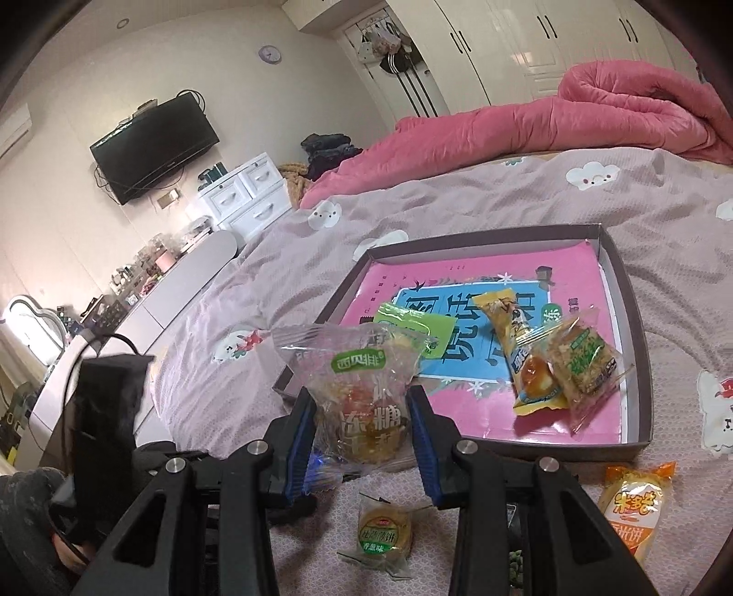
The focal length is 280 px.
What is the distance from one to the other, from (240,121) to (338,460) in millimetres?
2276

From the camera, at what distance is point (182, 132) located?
3.853ft

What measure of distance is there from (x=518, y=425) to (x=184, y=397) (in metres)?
0.450

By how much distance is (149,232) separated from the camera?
4.090 ft

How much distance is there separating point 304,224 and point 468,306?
1.599 ft

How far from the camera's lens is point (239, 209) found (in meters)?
1.387

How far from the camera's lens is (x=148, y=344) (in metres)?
1.032

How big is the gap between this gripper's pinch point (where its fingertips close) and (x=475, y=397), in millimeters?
100

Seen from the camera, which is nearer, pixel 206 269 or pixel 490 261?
pixel 490 261

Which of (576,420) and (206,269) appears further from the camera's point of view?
(206,269)

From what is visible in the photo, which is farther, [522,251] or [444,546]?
[522,251]

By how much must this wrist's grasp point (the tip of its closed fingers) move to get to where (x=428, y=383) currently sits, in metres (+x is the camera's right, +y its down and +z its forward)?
(0.050, 0.014, 0.087)

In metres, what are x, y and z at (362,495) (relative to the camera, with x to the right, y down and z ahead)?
(-0.001, 0.120, 0.167)

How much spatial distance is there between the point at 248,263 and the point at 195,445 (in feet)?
1.352

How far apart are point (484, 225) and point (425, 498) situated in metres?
0.320

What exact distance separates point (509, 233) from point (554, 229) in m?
0.053

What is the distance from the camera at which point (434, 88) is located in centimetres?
221.1

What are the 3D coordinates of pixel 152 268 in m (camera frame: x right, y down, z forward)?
(-1.180, -0.289, 1.234)

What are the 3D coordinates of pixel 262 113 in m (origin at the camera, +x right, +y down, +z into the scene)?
(-0.795, -1.626, 1.663)

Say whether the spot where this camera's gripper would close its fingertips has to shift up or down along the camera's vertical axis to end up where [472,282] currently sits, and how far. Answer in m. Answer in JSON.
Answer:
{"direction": "up", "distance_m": 0.076}

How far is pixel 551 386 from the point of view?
145 mm

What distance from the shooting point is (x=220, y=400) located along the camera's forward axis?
1.066 feet

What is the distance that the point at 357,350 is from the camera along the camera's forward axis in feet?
0.374

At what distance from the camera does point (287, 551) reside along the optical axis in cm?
15.5

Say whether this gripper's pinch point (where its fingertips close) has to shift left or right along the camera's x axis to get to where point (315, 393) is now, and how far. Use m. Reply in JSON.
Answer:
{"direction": "left", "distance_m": 0.020}

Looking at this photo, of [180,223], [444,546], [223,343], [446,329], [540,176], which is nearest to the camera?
[444,546]

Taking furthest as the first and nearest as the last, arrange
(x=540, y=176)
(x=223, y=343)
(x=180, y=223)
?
1. (x=180, y=223)
2. (x=223, y=343)
3. (x=540, y=176)
